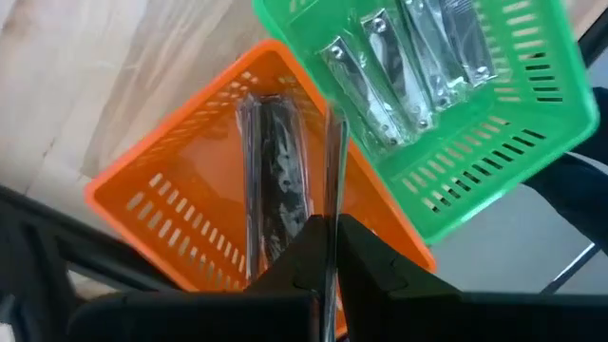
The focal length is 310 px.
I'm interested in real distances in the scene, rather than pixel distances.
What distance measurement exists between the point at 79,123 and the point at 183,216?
0.266 feet

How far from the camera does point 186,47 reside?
0.173 meters

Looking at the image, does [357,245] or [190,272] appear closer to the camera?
[357,245]

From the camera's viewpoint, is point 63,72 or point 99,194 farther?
point 63,72

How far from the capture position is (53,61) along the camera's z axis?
16.6cm

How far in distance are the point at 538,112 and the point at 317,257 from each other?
176 mm

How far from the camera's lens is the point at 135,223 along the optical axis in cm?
15.0

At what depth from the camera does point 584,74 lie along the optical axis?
0.151 metres

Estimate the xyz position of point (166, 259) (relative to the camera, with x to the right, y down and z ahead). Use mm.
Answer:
(-71, 44, 155)

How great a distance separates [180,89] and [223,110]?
0.105 feet

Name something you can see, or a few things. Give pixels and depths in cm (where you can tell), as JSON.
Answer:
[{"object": "slim clear-wrapped stick", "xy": [334, 162]}, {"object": "orange basket", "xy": [180, 190], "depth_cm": 19.5}]

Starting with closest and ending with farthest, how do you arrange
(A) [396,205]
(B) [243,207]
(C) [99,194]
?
1. (C) [99,194]
2. (A) [396,205]
3. (B) [243,207]

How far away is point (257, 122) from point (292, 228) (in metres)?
0.065

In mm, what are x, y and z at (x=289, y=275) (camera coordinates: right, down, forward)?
(-3, 21, 63)

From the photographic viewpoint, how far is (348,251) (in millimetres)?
80

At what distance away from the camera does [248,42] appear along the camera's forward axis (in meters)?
0.177

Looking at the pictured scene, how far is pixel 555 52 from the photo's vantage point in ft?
0.494

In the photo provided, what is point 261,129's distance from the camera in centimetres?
17.3
